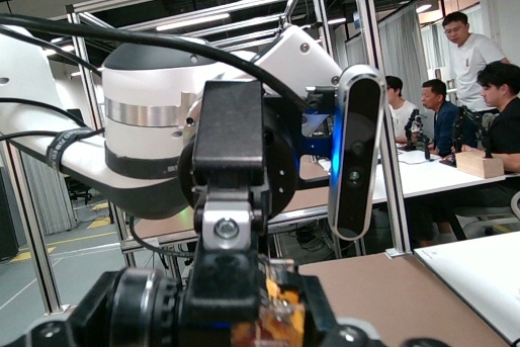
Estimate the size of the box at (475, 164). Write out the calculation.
Actual span ≈ 24.3 cm
Opposite edges: (456, 164), (502, 164)
Span in the image = 502 - 456 = 46 px
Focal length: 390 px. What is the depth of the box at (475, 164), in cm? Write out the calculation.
Distance = focal length * actual span / span in the image = 390 * 24.3 / 46 = 206.0 cm
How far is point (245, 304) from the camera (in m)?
0.12
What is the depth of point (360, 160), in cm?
21.7
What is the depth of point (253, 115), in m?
0.17
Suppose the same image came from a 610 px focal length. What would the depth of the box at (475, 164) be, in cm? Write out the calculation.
Distance = focal length * actual span / span in the image = 610 * 24.3 / 46 = 322.2 cm
